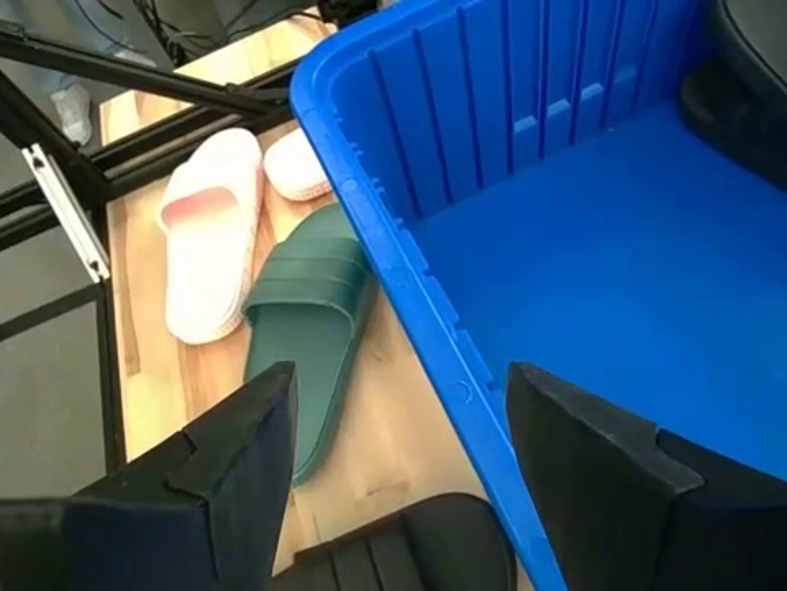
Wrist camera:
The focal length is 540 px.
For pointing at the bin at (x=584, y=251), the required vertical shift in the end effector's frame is down.
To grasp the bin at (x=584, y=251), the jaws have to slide right.
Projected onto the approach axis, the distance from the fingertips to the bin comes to 13.3 inches.
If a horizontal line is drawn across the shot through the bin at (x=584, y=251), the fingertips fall below it.
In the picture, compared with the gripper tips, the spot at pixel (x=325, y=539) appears lower.
